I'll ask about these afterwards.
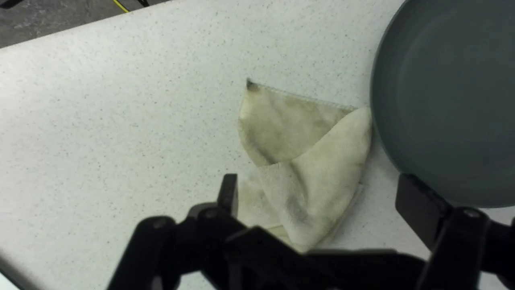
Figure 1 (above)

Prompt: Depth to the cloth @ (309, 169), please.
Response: 12.6 in

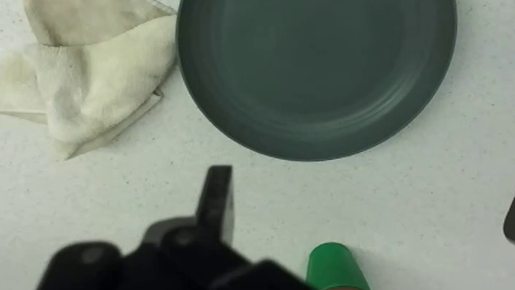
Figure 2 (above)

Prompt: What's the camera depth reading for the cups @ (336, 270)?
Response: 23.0 in

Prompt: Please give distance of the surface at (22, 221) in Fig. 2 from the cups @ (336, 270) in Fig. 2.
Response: 13.9 in

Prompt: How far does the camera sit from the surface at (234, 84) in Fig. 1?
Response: 12.8 in

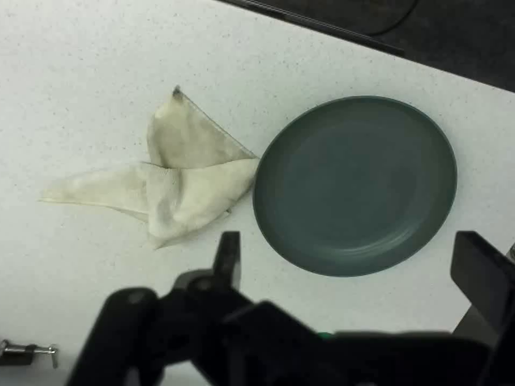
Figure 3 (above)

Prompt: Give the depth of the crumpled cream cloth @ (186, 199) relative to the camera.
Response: 19.4 in

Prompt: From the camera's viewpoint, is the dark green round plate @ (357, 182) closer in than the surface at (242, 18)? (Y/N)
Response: N

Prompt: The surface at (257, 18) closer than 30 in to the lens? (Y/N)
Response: Y

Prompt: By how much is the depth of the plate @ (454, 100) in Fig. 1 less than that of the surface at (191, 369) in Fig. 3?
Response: 13.7 in

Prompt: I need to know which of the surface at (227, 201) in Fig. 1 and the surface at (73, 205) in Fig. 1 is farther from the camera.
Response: the surface at (73, 205) in Fig. 1

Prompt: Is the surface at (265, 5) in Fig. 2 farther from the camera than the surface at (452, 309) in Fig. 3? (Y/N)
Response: N

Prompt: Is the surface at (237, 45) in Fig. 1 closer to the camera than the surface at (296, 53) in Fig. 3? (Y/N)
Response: Y

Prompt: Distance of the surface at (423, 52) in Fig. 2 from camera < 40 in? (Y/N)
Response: Y

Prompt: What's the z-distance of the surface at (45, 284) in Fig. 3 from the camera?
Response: 23.3 in

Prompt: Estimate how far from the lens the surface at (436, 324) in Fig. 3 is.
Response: 24.7 in

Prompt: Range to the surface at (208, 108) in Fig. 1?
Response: 13.0 in

